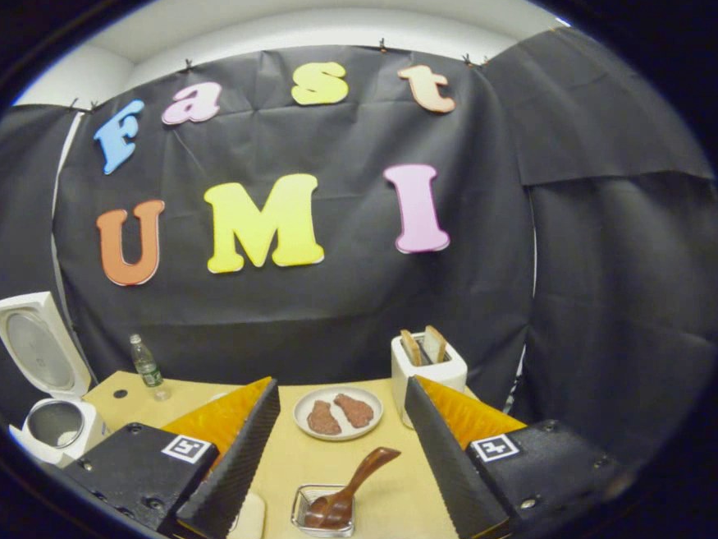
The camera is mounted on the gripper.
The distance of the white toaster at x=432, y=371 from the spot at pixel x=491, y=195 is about 715mm.
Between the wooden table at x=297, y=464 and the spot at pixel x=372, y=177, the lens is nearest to the wooden table at x=297, y=464.
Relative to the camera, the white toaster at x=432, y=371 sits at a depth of 426mm.
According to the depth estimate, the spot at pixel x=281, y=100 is 721mm from the camera.
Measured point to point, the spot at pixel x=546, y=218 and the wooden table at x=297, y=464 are 1060mm apart.
